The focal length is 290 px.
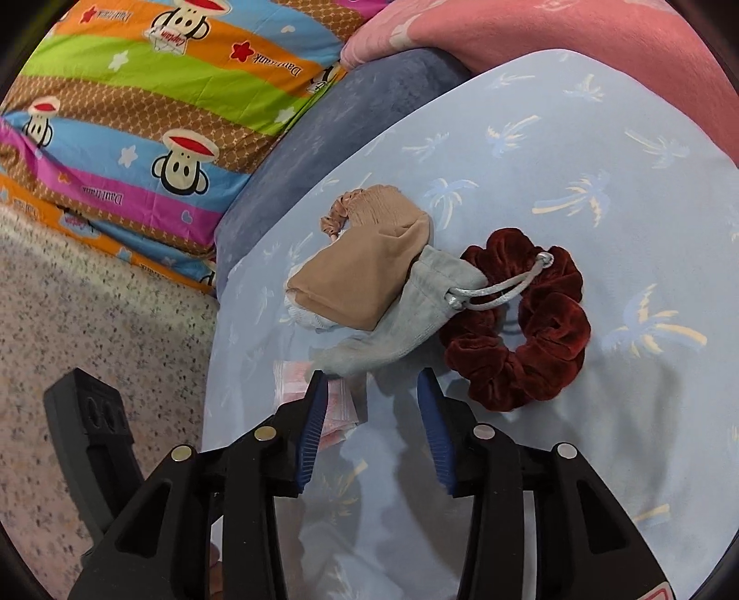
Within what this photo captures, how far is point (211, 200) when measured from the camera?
70.7 cm

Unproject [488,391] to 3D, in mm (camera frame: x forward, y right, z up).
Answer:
(115, 51, -35)

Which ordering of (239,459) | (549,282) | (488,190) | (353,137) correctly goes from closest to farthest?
(239,459)
(549,282)
(488,190)
(353,137)

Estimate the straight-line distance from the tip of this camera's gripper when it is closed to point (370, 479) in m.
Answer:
0.071

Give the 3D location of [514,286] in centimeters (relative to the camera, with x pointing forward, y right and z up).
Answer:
(11.1, 6.1, 1.0)

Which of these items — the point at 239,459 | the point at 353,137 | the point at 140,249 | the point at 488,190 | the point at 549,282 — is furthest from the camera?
the point at 140,249

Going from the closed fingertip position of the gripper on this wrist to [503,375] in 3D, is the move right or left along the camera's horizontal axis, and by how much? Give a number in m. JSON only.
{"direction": "right", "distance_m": 0.055}

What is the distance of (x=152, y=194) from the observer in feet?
1.910

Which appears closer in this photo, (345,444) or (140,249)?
(345,444)

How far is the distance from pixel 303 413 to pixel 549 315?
0.340 feet

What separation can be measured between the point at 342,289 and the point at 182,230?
805 millimetres

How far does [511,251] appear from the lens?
124 millimetres

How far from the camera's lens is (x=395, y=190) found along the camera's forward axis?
21.8cm

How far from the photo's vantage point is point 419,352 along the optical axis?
0.546ft

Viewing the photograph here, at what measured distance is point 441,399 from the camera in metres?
0.097

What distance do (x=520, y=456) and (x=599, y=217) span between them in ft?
0.431

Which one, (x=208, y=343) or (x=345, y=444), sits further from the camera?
(x=208, y=343)

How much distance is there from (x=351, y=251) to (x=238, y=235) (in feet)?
1.517

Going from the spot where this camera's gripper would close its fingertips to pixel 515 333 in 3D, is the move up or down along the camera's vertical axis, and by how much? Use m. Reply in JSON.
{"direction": "up", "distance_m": 0.025}

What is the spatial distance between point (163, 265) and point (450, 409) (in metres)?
0.930

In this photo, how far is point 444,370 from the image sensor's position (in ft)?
0.496

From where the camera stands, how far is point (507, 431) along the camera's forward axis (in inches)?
4.56

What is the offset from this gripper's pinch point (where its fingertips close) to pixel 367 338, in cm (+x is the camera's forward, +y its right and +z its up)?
(5.3, -0.3, 1.9)

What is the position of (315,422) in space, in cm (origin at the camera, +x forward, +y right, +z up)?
(9.7, -2.0, -4.1)

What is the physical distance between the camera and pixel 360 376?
0.621 ft

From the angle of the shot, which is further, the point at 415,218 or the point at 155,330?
the point at 155,330

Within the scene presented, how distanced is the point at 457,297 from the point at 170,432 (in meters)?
0.705
